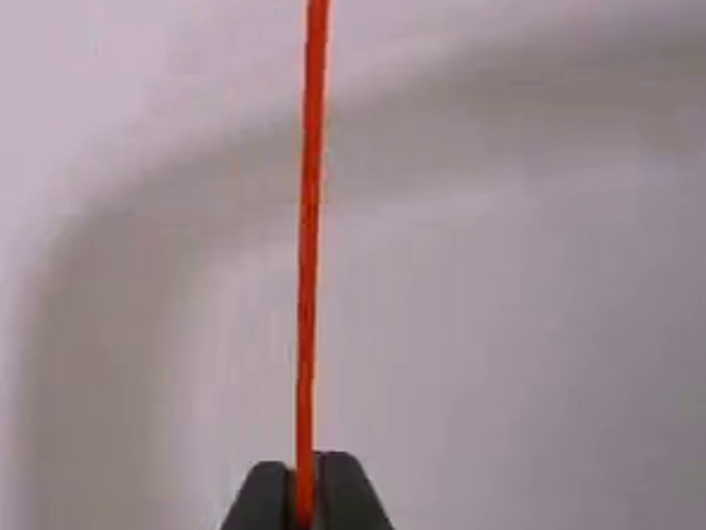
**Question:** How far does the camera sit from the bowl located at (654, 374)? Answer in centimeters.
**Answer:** Approx. 17.8 centimeters

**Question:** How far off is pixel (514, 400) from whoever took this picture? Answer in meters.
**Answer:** Approx. 0.189 meters

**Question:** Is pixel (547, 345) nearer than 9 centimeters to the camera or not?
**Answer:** No

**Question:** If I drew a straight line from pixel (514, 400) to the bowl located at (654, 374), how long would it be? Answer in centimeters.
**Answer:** Approx. 2.7 centimeters

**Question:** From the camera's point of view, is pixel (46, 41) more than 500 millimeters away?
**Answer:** No

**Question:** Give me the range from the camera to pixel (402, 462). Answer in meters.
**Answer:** Approx. 0.196 meters

